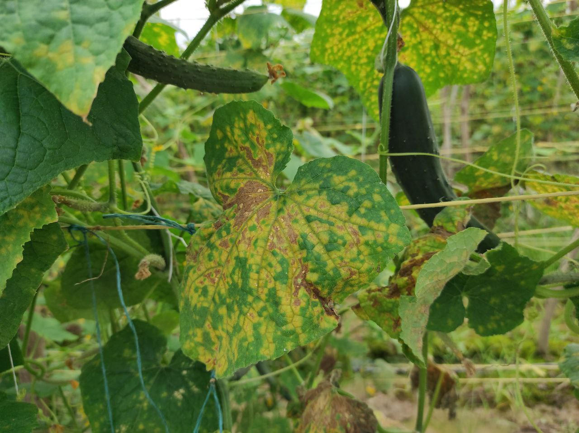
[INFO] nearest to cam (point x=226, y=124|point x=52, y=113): Point x=52, y=113.
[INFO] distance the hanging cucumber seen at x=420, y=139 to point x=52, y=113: 34.1 centimetres.
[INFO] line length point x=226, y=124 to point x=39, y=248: 20.0 centimetres.
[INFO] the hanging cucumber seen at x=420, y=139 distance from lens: 61.8 centimetres.
